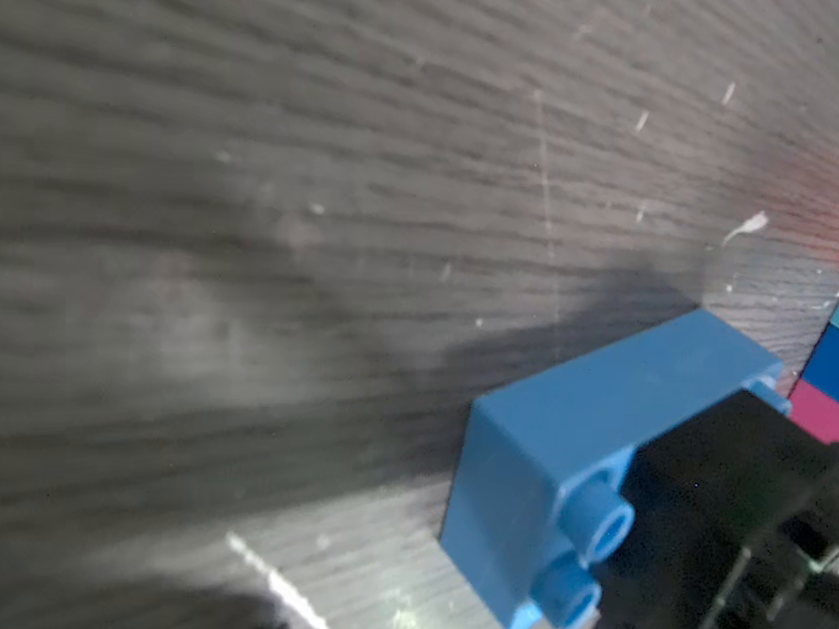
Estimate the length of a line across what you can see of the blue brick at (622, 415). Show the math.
Physical size ≈ 6.7 cm
Edge pixels: (466, 579), (716, 317)
Apparent size = √((716 - 466)² + (579 - 317)²) = 362 px
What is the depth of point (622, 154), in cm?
9.4
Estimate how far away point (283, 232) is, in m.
0.065
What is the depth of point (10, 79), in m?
0.045
